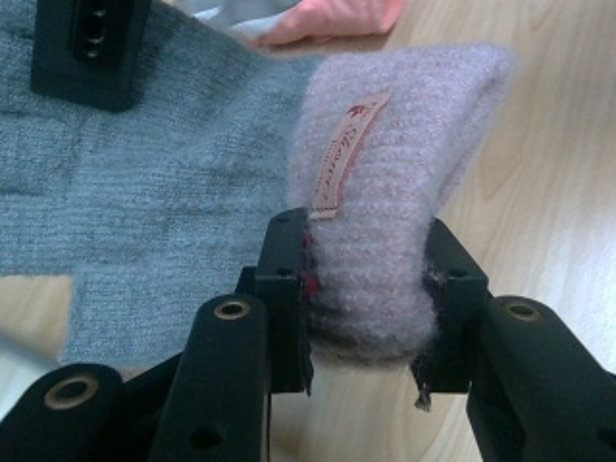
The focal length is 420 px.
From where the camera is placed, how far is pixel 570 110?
0.24m

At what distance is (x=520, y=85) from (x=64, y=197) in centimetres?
26.3

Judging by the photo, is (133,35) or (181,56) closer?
(133,35)

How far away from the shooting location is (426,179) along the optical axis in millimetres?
89

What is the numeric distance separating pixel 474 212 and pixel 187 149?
17.6 cm

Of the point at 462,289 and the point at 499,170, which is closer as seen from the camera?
the point at 462,289

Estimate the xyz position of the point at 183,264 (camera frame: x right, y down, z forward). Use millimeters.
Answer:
(-35, 10, 119)

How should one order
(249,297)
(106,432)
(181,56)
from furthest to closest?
1. (181,56)
2. (249,297)
3. (106,432)

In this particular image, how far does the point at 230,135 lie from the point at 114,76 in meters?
0.04

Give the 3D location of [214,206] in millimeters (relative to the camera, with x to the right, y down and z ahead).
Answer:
(-28, -7, 128)

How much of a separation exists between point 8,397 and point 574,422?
371 millimetres

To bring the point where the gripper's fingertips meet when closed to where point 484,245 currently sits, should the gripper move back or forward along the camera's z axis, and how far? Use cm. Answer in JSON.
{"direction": "forward", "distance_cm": 11.9}

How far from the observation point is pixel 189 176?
12.2cm

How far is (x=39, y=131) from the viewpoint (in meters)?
0.11

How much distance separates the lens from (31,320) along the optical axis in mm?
316

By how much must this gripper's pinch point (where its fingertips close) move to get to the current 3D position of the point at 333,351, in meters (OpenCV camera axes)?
(-0.005, 0.019, -0.021)

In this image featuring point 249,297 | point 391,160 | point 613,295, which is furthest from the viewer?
point 613,295

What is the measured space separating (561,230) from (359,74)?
166 millimetres

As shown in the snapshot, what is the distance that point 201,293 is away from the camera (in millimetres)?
118

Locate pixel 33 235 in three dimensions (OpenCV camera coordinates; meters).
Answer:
(-0.073, 0.001, 0.112)

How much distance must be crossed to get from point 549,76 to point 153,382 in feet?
0.94

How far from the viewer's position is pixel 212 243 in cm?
12.4

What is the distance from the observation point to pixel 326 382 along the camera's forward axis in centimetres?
23.2

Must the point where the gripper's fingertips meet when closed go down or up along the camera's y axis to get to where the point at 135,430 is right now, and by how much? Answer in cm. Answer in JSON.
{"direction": "down", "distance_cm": 2.1}

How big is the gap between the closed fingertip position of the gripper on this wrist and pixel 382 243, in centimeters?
2.6

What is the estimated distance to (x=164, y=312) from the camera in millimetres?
114
